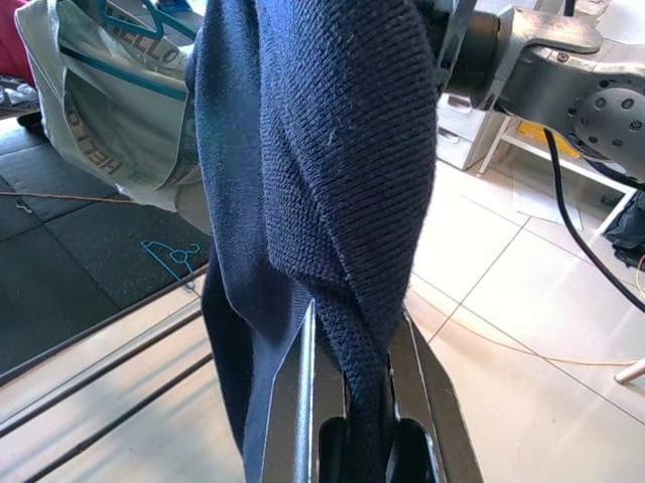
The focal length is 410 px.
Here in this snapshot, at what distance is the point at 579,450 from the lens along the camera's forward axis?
0.992m

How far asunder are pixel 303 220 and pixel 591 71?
23.1 cm

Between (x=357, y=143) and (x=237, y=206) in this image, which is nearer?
(x=357, y=143)

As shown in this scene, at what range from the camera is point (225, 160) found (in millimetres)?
137

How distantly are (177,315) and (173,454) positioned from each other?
36.2 cm

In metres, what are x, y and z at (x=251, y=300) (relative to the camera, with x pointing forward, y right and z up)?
(0.134, -0.025, -0.020)

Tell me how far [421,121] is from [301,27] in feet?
0.082

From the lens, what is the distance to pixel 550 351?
3.848 ft

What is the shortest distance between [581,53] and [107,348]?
111.5 cm

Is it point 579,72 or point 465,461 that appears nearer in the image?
point 465,461

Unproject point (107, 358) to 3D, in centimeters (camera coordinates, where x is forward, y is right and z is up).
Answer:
(100.0, -53.9, -29.6)

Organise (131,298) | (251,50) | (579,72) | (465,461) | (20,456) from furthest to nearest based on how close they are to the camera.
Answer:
(131,298)
(20,456)
(579,72)
(251,50)
(465,461)

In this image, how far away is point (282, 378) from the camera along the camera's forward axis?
69 mm

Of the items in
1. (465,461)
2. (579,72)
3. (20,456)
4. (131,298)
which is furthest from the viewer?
(131,298)

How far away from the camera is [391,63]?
6.2 centimetres

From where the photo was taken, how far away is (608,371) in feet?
3.779

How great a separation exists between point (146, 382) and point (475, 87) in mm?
987

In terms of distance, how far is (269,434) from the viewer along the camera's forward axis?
0.063 m

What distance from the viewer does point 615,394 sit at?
3.614 ft

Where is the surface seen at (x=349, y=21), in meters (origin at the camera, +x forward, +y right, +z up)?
(0.061, 0.003, 0.033)

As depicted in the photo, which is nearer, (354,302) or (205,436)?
(354,302)

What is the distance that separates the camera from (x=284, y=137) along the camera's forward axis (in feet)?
0.240

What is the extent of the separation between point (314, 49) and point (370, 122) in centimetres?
1.5
